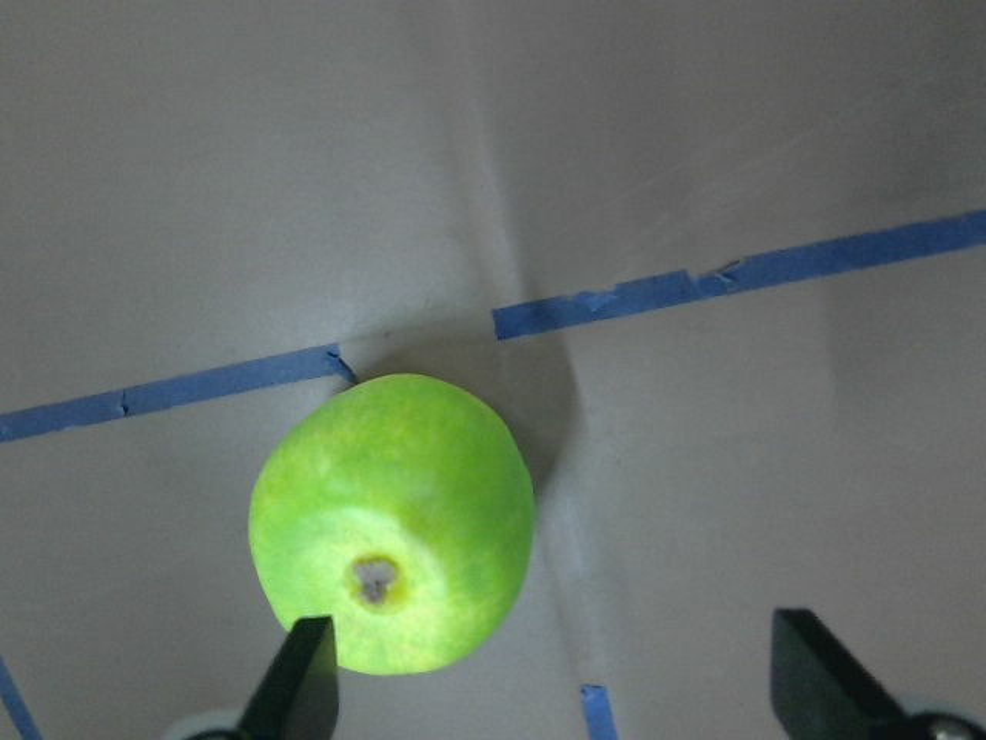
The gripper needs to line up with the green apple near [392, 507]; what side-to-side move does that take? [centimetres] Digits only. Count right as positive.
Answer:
-3.7
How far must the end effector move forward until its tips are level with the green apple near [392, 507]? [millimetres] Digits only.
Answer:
13
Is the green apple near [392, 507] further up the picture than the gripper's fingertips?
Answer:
yes
